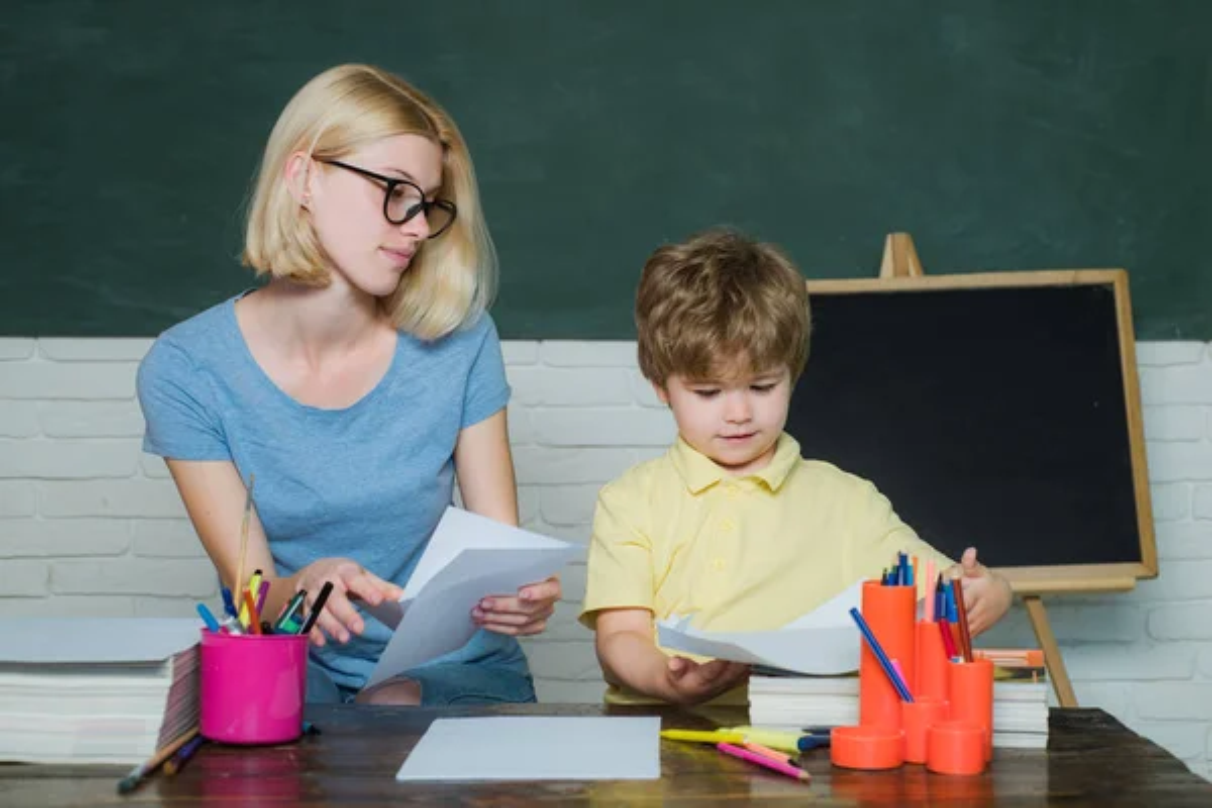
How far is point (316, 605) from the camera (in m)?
2.97
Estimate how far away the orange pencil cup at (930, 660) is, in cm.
285.3
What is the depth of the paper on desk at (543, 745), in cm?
286.8
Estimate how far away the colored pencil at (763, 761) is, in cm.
282.1
